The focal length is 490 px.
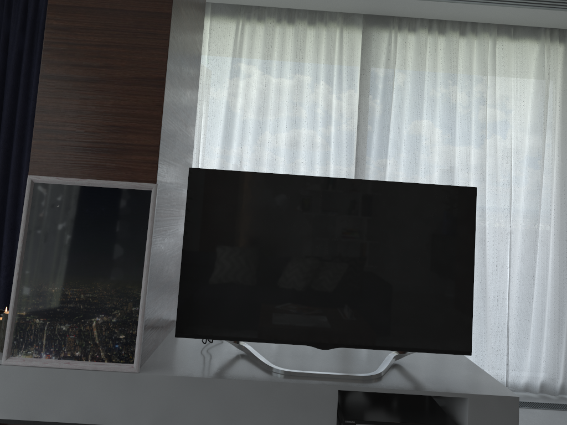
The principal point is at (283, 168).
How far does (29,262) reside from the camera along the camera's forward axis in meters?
1.85

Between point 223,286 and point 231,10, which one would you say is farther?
point 231,10

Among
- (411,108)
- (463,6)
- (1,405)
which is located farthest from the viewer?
(411,108)

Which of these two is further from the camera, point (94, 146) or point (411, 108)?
point (411, 108)

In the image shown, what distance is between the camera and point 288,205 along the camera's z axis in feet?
6.78

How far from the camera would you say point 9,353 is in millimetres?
1803

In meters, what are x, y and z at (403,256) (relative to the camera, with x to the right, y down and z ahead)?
(0.51, 0.37, 2.06)

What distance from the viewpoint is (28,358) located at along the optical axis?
1803mm

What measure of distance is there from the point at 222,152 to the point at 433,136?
4.88 feet

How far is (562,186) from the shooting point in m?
3.46

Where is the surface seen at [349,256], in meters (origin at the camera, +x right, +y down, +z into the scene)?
(0.28, 0.37, 2.05)

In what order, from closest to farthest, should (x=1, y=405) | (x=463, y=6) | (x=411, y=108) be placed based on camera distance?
(x=1, y=405)
(x=463, y=6)
(x=411, y=108)

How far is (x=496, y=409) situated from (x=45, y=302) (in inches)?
68.0

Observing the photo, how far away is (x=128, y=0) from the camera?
1.97m

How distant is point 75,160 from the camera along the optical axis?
6.27 ft

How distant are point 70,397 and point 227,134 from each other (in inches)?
77.6

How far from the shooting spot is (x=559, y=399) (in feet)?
10.8

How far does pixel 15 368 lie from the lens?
70.3 inches

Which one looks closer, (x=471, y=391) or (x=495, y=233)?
(x=471, y=391)

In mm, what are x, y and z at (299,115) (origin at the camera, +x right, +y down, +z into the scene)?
(115, -377, 3448)

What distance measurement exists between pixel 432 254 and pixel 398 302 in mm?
249

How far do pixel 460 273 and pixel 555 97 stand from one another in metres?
2.09

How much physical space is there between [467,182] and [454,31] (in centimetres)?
109
